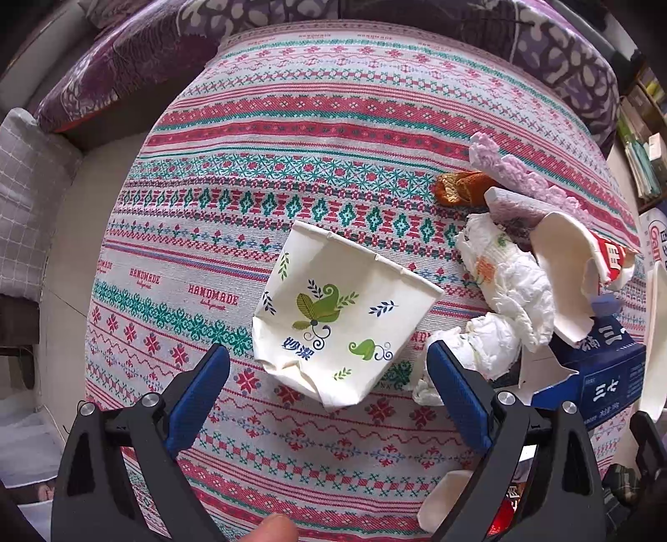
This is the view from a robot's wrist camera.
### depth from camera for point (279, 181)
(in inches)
About 6.6 inches.

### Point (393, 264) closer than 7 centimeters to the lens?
No.

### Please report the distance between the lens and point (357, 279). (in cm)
About 12.1 centimeters.

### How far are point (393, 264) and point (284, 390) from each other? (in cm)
About 9.9 centimeters.

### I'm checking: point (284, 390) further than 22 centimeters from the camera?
No.

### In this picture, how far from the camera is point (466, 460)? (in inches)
About 4.9 inches.

